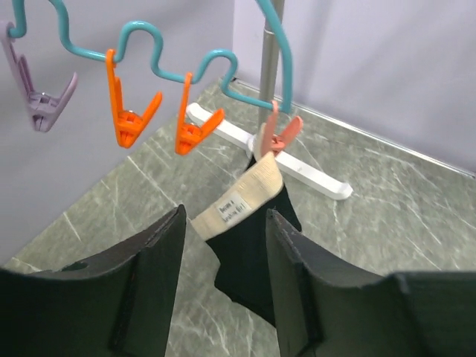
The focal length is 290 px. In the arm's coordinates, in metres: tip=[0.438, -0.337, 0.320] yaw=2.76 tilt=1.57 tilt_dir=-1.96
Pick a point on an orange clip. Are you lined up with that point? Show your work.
Orange clip: pixel (129, 124)
Where the gripper would land if lowered straight down: (224, 338)
Gap right in the image ≈ -0.070 m
Gap up in the image ≈ 0.078 m
Image right, in the arm's axes = (cos(yaw), sin(yaw)) = (cos(2.76), sin(2.76)) = (-0.928, 0.372)
Image up, in the arm's axes = (-sin(yaw), cos(yaw)) = (-0.372, -0.928)
Move = gap right * image right + gap up * image up = -0.070 * (-0.928, 0.372) + 0.078 * (-0.372, -0.928) = (0.036, -0.098) m
Goal = tip + move = (0.438, -0.337) + (0.036, -0.098) = (0.474, -0.435) m
Length of the move = sqrt(0.036^2 + (-0.098)^2) = 0.104 m
Lined up (within 0.02 m)? 0.104 >= 0.02, so no
